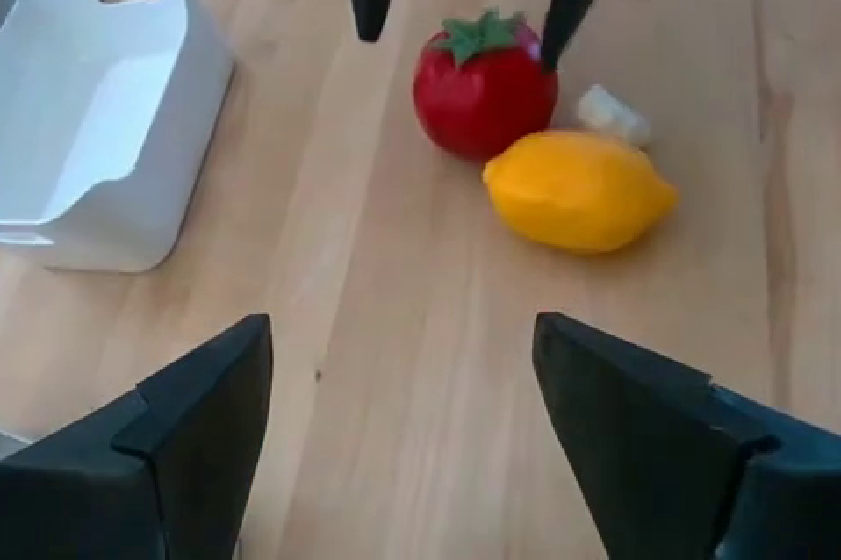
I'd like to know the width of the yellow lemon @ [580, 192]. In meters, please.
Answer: around 0.051 meters
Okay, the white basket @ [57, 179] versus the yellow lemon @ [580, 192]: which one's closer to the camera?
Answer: the yellow lemon
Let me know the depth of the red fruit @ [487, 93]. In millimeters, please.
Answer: around 253 millimeters
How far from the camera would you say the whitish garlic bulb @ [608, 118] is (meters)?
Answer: around 0.255 meters
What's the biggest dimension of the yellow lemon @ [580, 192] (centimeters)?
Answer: around 7.6 centimeters
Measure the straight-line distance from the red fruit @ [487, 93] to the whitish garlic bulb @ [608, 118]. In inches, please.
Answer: around 2.2 inches
